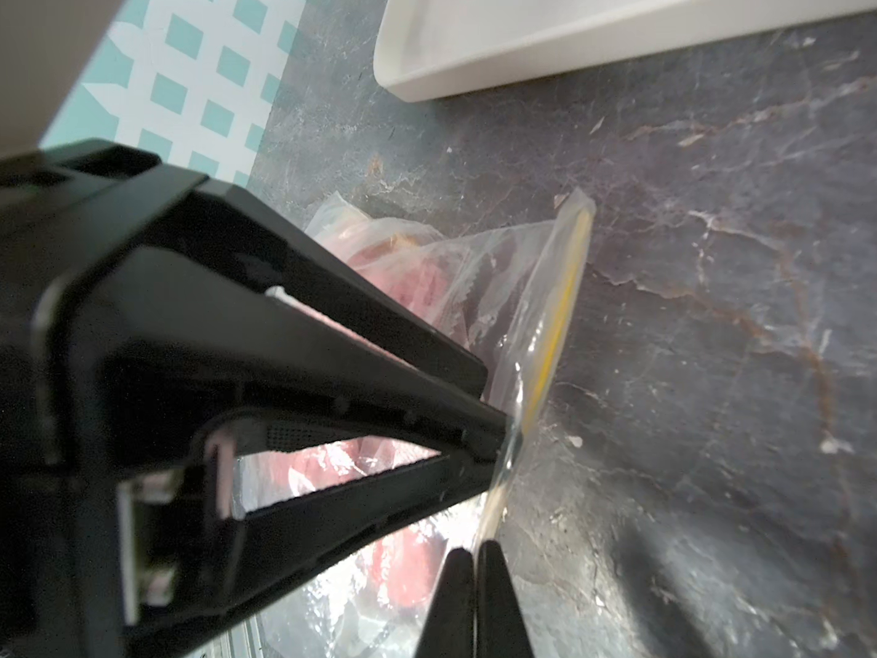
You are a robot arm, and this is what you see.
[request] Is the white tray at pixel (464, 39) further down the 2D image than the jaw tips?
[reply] No.
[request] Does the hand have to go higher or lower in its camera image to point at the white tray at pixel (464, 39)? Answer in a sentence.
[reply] It has to go up to point at the white tray.
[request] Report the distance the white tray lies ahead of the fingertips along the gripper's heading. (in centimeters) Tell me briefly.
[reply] Approximately 18.0 cm.
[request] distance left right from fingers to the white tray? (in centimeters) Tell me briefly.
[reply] 0.4 cm left to line up with the white tray.
